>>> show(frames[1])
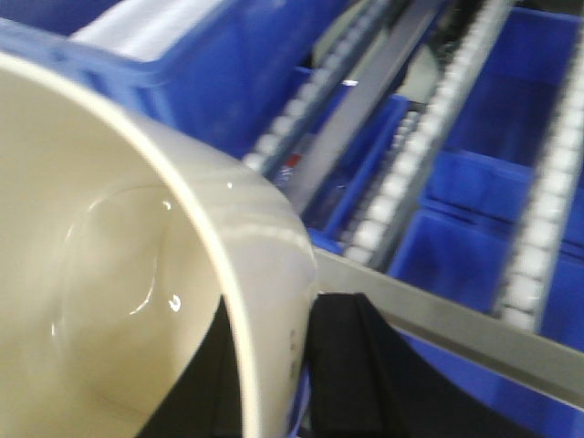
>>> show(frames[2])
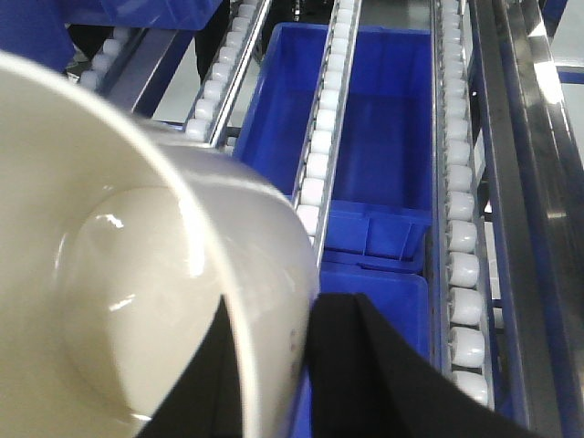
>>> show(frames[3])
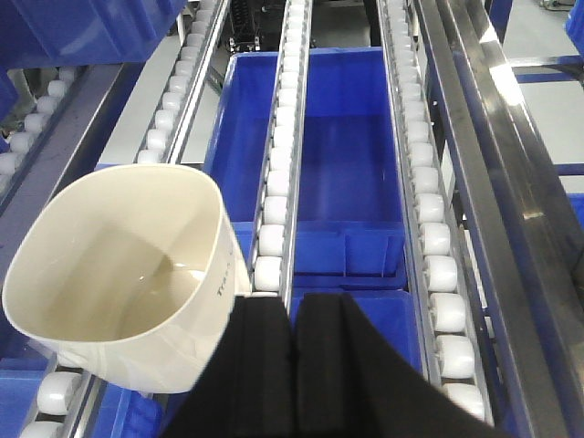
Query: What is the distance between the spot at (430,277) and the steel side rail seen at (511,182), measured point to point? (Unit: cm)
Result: 12.3 cm
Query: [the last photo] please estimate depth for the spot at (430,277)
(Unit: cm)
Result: 38.6 cm
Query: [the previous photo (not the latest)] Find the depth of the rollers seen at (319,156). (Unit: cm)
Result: 50.7 cm
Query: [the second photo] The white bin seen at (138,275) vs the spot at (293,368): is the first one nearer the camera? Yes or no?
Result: no
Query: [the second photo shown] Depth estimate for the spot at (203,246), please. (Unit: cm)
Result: 16.8 cm
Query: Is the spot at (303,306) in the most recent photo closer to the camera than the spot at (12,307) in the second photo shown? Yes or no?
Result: yes
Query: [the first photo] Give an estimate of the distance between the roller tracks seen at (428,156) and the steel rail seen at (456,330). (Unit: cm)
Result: 22.3 cm
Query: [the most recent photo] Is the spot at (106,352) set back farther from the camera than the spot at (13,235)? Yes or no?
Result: no
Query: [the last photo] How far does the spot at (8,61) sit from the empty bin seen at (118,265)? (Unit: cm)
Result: 38.3 cm
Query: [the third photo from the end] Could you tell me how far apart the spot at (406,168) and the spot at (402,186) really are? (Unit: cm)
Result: 2.8 cm
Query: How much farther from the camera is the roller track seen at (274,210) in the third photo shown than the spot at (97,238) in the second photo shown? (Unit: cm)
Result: 27.3 cm
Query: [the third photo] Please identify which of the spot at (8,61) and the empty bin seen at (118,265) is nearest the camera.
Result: the empty bin seen at (118,265)
